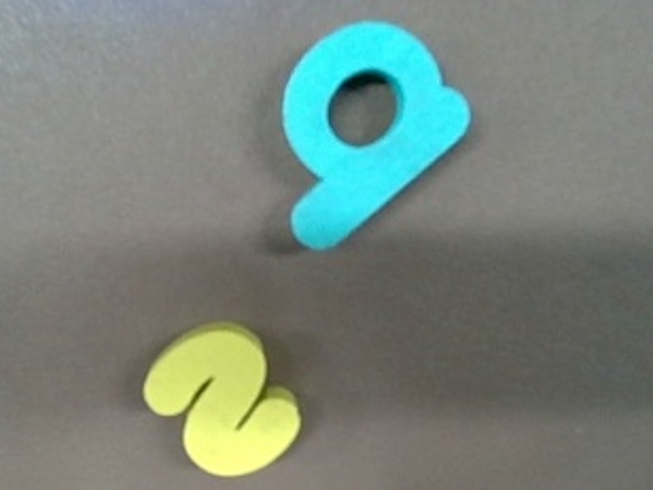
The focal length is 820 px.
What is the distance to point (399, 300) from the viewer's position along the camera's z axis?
5.44 inches

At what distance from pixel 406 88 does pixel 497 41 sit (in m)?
0.02

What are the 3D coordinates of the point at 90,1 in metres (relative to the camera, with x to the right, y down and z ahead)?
(-0.037, -0.037, 0.128)

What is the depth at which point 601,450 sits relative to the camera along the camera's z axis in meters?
0.14

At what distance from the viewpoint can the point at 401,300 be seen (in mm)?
138

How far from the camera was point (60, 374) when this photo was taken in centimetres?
13.5

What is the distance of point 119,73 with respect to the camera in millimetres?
130

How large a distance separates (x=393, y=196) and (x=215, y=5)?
0.04m

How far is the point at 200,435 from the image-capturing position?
0.13 meters

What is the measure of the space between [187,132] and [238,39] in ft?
0.05

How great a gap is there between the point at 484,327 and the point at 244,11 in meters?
0.06

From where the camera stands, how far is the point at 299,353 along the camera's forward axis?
0.14m

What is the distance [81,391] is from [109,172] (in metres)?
0.04

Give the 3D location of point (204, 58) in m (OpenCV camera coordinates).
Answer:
(-0.019, -0.029, 0.131)

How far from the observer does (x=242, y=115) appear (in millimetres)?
132

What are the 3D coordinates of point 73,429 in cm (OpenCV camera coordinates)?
(-4.4, 3.2, 13.6)

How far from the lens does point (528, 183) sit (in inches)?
5.41

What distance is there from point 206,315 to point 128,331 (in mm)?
14
